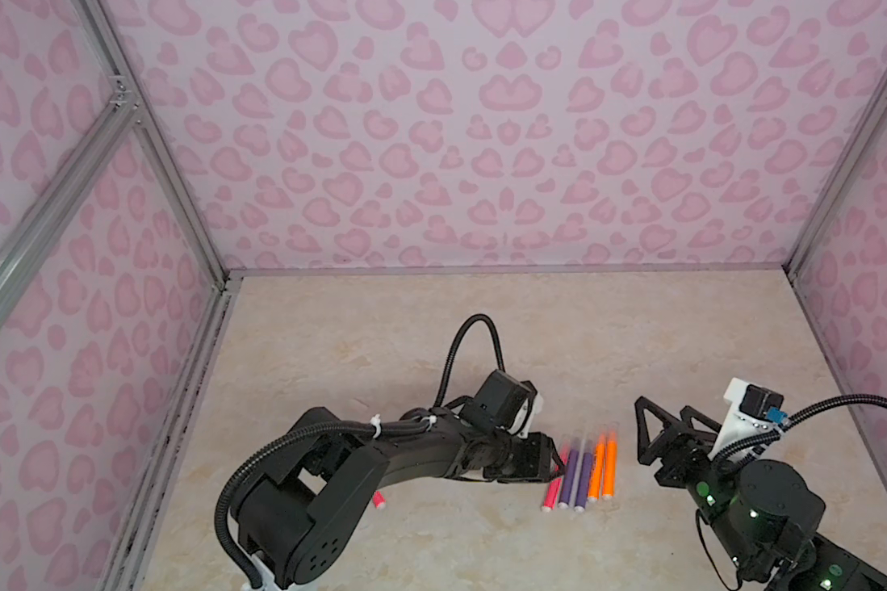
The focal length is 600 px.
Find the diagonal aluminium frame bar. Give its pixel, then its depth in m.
(109, 132), 0.871 m
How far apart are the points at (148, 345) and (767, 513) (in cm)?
97.4
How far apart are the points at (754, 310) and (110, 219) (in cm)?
114.7
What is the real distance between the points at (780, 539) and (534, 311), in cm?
67.8
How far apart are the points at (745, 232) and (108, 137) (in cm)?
112.1
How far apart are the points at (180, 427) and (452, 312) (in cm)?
51.9
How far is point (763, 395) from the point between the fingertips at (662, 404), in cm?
14.3
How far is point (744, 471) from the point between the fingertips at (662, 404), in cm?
18.7
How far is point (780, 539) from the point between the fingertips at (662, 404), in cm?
22.0
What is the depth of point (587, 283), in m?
1.21
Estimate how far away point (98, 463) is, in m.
0.91
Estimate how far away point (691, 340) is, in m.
1.12
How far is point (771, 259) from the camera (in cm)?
126.3
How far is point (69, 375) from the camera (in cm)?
84.6
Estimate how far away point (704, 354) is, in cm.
110.0
